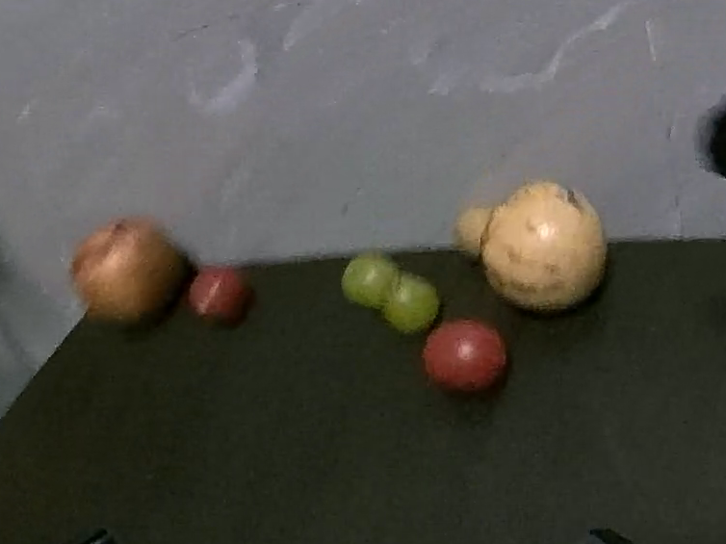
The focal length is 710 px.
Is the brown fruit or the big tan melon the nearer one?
big tan melon

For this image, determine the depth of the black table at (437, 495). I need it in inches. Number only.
9.4

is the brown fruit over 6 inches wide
No

